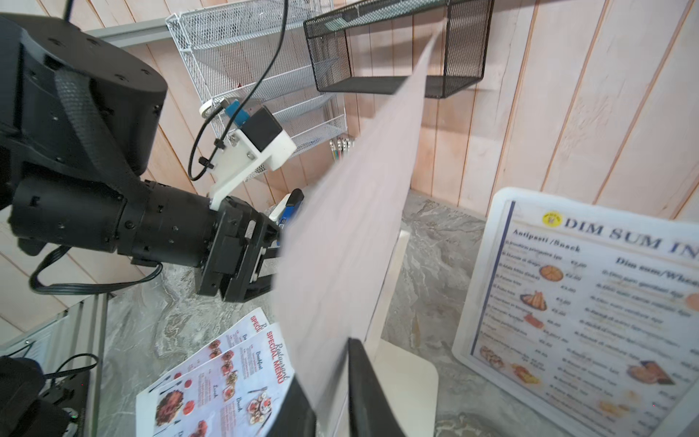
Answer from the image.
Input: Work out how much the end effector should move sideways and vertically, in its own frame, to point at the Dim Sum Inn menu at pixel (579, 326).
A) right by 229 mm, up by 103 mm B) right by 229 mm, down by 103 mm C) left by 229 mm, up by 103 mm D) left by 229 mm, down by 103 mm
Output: B
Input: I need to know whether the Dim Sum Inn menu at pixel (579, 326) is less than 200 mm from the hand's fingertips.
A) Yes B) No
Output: B
